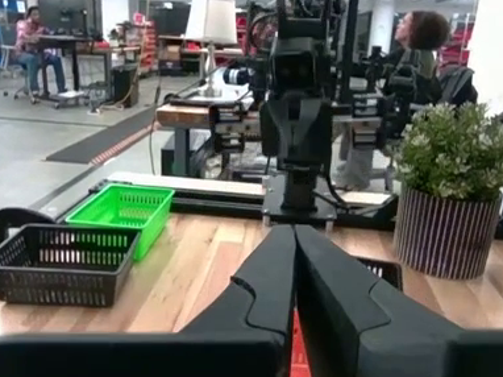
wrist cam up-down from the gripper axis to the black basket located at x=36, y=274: 21 centimeters down
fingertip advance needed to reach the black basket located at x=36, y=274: 30 centimeters
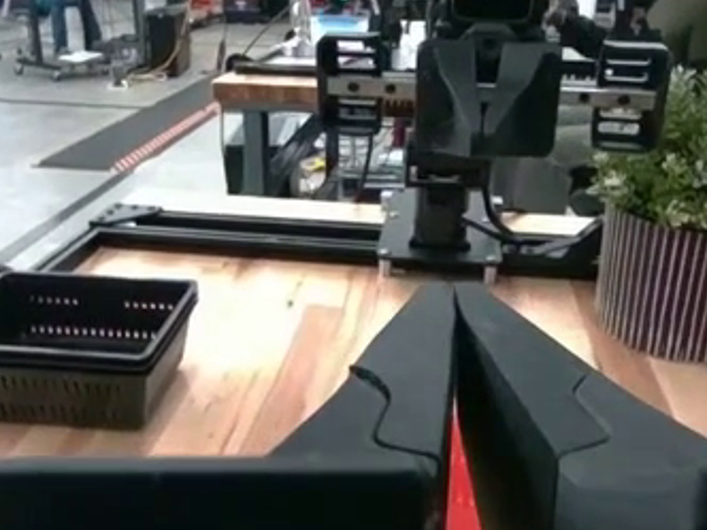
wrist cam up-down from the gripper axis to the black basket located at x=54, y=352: 19 centimeters down
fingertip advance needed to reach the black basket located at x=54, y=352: 28 centimeters
